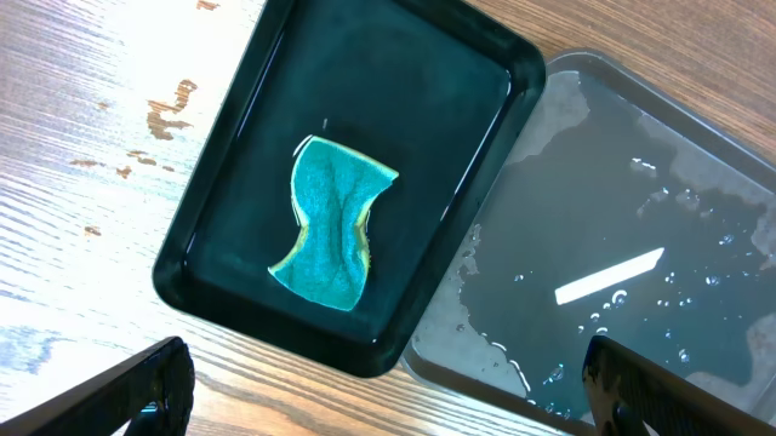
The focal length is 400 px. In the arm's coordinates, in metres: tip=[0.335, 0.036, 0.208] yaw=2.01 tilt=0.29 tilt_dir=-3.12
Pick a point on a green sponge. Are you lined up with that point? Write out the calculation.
Green sponge: pixel (341, 179)
Going straight down, the gripper lands at: (356, 216)
Error right in the picture ~ -0.010 m
Error up in the picture ~ 0.026 m
Picture right, in the arm's axes = (cos(yaw), sin(yaw)) = (cos(2.01), sin(2.01)) = (-0.425, 0.905)
Picture up, in the arm's axes = (-sin(yaw), cos(yaw)) = (-0.905, -0.425)
Move = error right * picture right + error up * picture up = -0.010 * (-0.425, 0.905) + 0.026 * (-0.905, -0.425) = (-0.019, -0.020) m
New position = tip + move = (0.335, 0.036) + (-0.019, -0.020) = (0.316, 0.016) m
Distance to move = sqrt((-0.019)**2 + (-0.020)**2) = 0.028 m
Lined up (within 0.02 m)? 0.028 >= 0.02, so no
